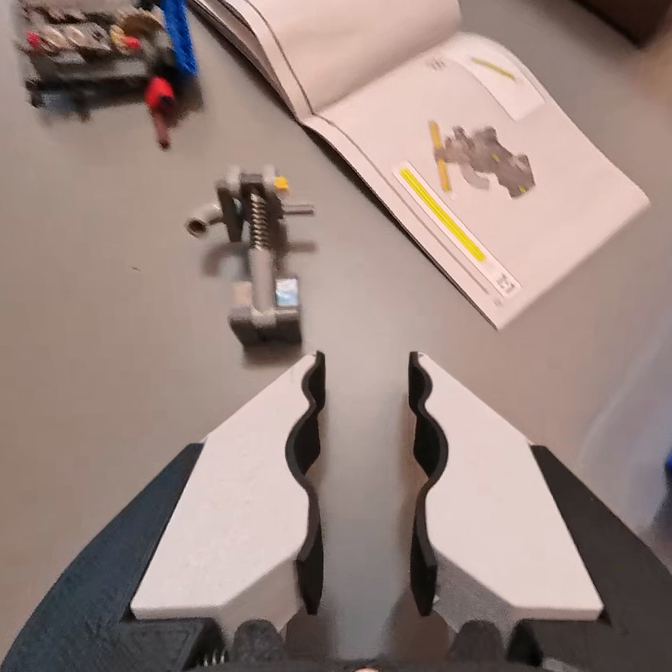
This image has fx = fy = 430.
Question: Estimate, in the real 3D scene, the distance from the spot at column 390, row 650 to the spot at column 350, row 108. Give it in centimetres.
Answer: 22.7 centimetres

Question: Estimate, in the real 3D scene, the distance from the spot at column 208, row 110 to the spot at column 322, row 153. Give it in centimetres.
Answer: 5.8 centimetres

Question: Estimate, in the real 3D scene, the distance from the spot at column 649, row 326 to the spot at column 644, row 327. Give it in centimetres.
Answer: 0.2 centimetres

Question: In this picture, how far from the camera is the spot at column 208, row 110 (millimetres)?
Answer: 226 millimetres

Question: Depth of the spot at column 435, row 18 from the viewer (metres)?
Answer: 0.237 metres

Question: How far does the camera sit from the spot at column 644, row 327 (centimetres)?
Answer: 17.7 centimetres

